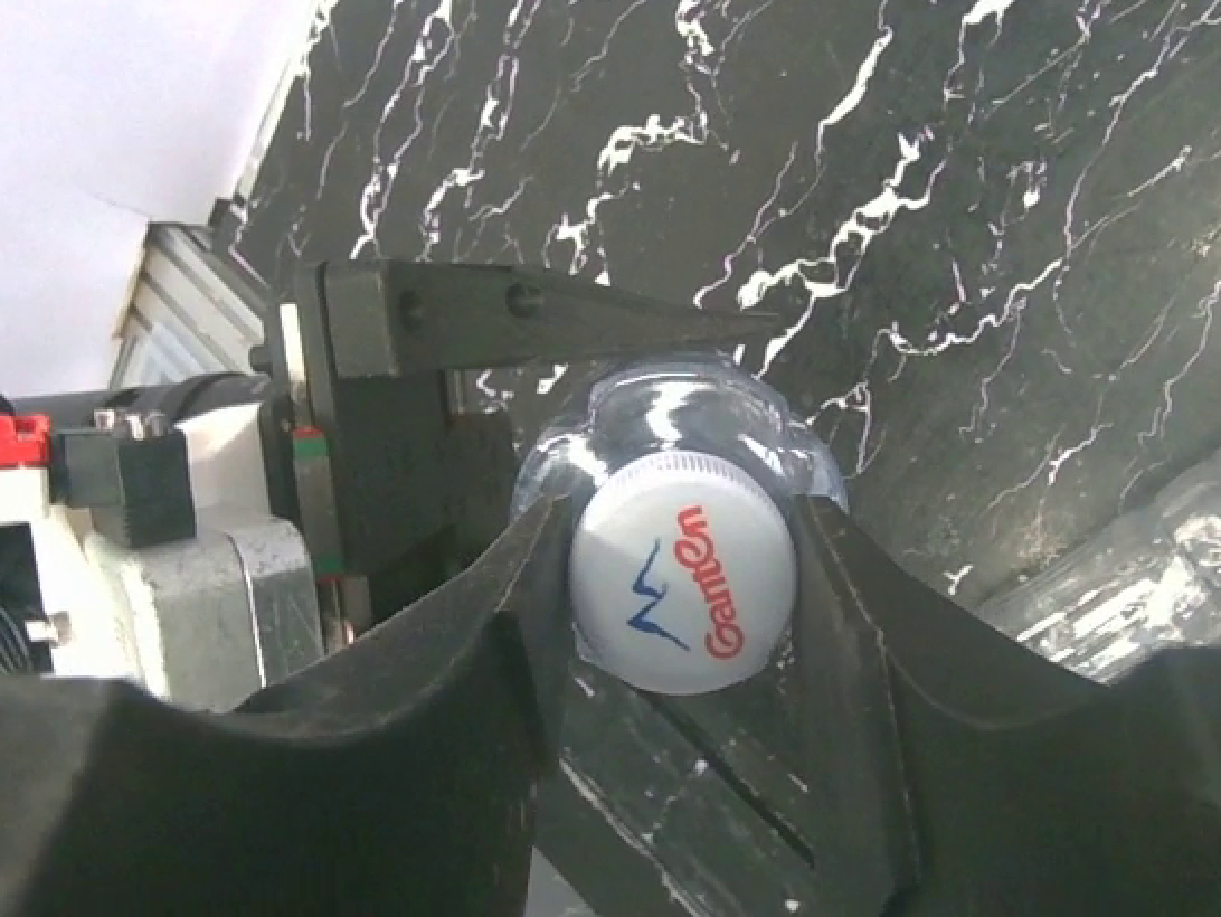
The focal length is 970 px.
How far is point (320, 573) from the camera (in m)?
0.187
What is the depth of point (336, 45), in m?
0.594
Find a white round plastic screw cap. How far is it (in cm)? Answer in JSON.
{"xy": [683, 573], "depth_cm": 13.0}
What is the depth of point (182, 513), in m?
0.134
